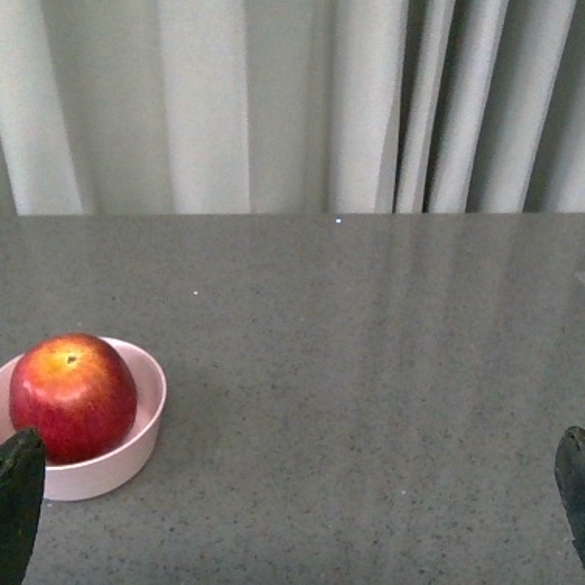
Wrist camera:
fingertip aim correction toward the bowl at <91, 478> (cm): left: 10.0; down: 19.4
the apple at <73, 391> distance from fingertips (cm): 27.9
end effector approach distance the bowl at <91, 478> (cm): 18.2
